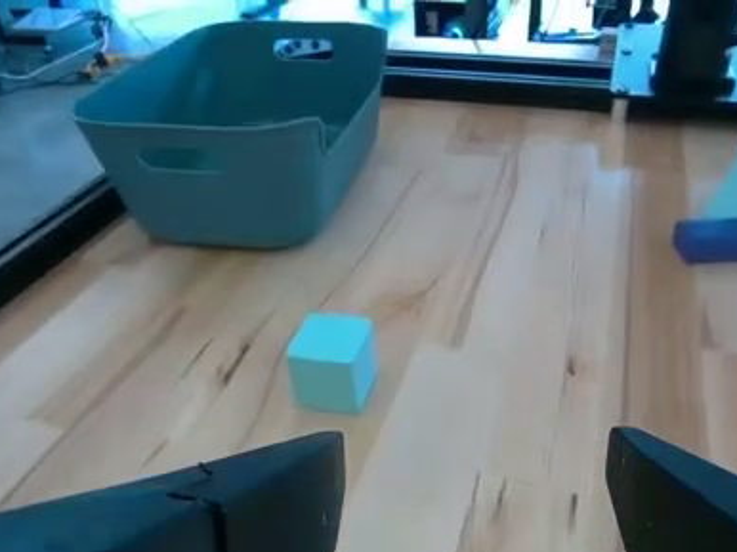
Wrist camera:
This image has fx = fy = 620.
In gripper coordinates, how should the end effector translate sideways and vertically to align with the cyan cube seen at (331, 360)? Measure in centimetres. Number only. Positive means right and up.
(-4.5, -3.3)
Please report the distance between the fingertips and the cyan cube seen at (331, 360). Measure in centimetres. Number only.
14.7
